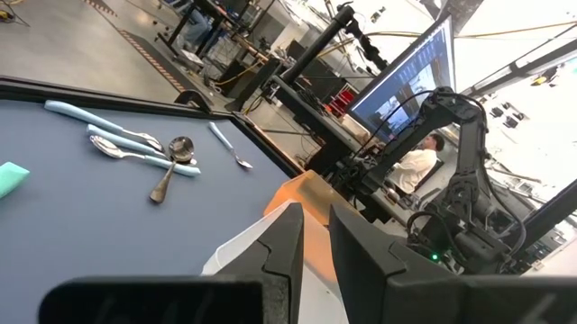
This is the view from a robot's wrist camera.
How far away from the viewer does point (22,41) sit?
178.2 cm from the camera.
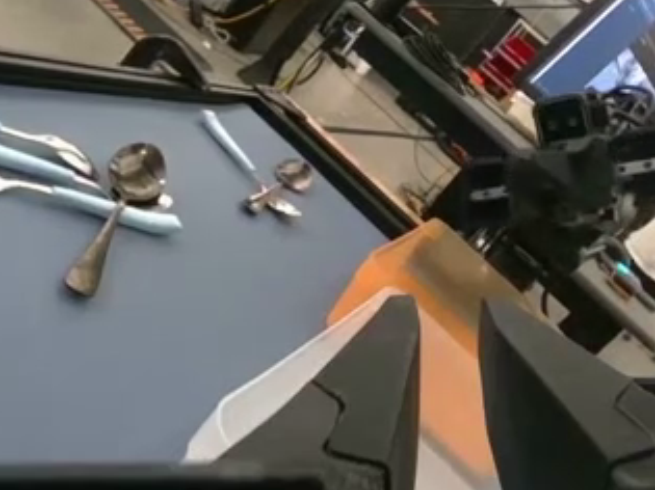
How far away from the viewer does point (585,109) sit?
54.7 cm from the camera.
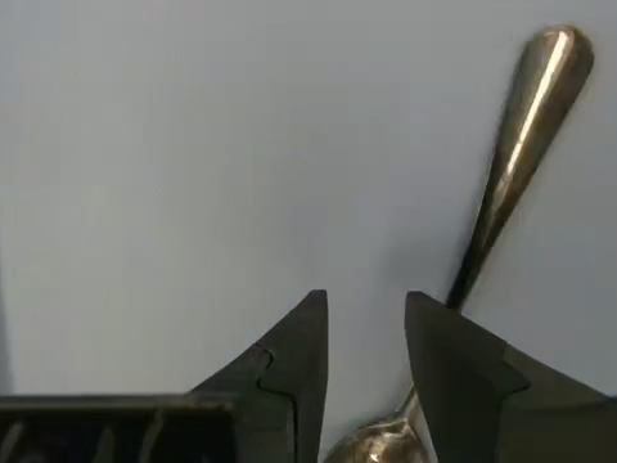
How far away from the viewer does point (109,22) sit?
12.0 cm from the camera.
